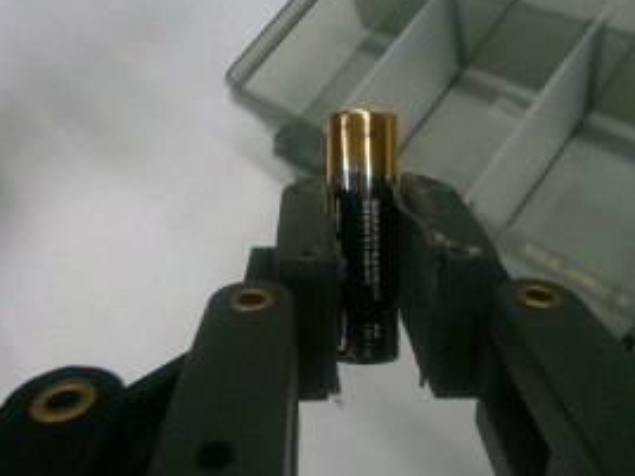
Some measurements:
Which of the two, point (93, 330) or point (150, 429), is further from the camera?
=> Point (93, 330).
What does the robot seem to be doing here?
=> It seems to be picking up a battery, perhaps to sort it into a divided tray.
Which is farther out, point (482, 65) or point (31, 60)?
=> Point (31, 60).
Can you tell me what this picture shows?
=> A dark two-fingered gripper holds a black and gold AA battery above a white surface, with a clear divided tray behind it.
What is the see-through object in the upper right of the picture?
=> A clear compartment tray
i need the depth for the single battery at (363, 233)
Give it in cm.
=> 9.4cm.
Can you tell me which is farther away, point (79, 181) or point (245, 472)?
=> Point (79, 181).
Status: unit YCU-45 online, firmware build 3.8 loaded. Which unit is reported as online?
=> The unit reported as online is YCU-45.
